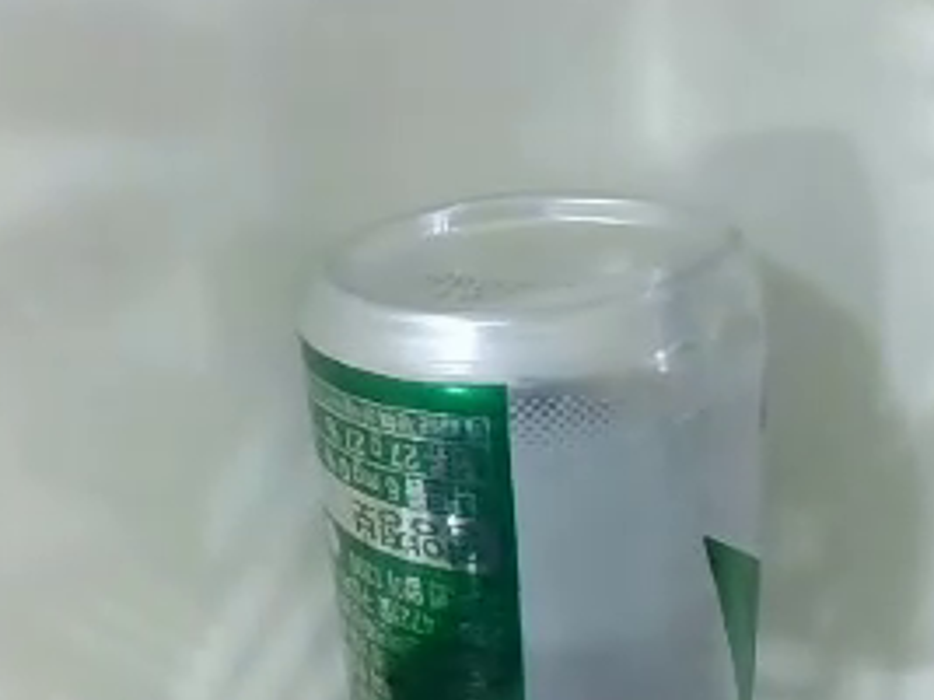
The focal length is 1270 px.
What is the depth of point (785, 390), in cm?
16.7
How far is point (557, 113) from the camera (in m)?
0.157
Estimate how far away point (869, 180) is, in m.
0.152
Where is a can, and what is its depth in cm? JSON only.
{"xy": [533, 369], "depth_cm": 12.0}
